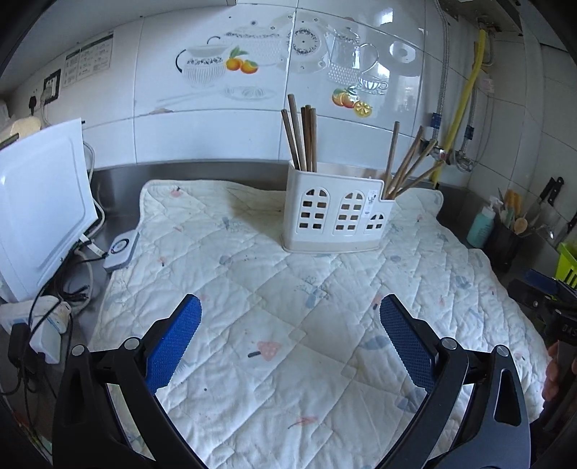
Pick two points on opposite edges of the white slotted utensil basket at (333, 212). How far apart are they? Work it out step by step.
True size: about 15.6 cm
Opposite edges: (335, 252), (343, 165)
Apparent size = sqrt((343 - 335)^2 + (252 - 165)^2) = 87 px
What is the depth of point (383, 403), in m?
0.168
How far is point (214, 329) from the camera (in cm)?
23.2
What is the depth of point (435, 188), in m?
0.547
